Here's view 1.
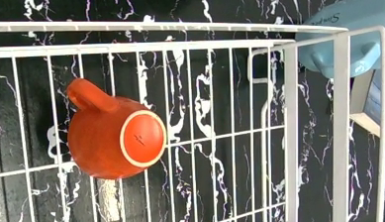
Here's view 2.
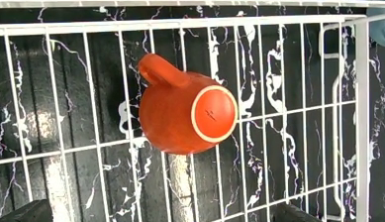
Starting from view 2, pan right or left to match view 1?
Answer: Right
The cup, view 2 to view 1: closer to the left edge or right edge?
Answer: Left edge
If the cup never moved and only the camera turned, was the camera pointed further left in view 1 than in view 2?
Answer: No
